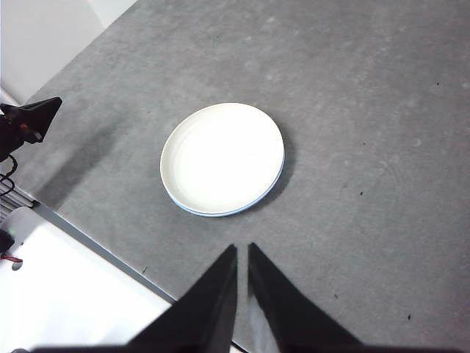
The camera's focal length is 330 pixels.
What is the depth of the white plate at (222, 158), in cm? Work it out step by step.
Physical size ≈ 20.0 cm
Edge pixels: (165, 188), (279, 131)
Size in pixels = √((279 − 165)² + (188 − 131)²) = 127 px
Distance from the camera = focal length × physical size / size in pixels = 330 × 20.0 / 127 = 52.0 cm
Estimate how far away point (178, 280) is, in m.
0.465
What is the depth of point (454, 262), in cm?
39.9
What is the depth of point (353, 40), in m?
0.640
